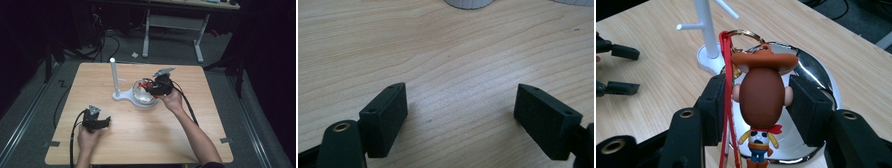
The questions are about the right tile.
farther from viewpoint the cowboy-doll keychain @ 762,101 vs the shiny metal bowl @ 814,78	shiny metal bowl
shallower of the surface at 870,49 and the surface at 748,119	surface at 748,119
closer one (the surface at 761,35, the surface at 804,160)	surface at 804,160
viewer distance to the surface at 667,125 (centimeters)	24.1
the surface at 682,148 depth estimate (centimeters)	5.2
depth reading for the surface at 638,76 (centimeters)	28.8
